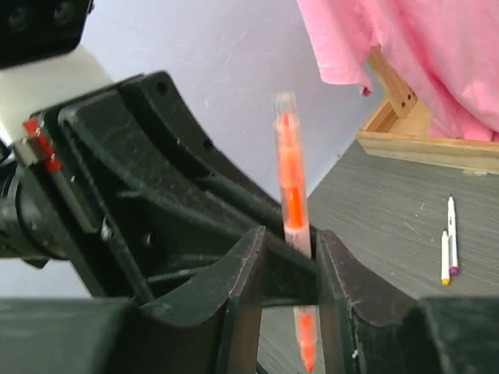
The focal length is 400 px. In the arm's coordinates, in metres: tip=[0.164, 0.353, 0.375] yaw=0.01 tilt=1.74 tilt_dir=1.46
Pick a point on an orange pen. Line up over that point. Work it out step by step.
Orange pen: pixel (286, 120)
Where the gripper would land: (306, 254)
Offset right in the picture ≈ 0.021 m, ignoring height (the point only appears left of the landing spot because of the viewpoint)
Offset up in the picture ≈ 0.018 m
Picture right, in the arm's axes = (cos(yaw), sin(yaw)) = (cos(0.01), sin(0.01)) = (1.000, 0.010)
Picture up, in the arm's axes = (-sin(yaw), cos(yaw)) = (-0.010, 1.000)
Move = offset right × picture right + offset up × picture up = 0.021 × (1.000, 0.010) + 0.018 × (-0.010, 1.000) = (0.021, 0.018) m
Goal = tip + move = (0.164, 0.353) + (0.021, 0.018) = (0.185, 0.371) m
Distance to move = √(0.021² + 0.018²) = 0.028 m
Already lined up (within 0.02 m)? 0.028 ≥ 0.02, so no
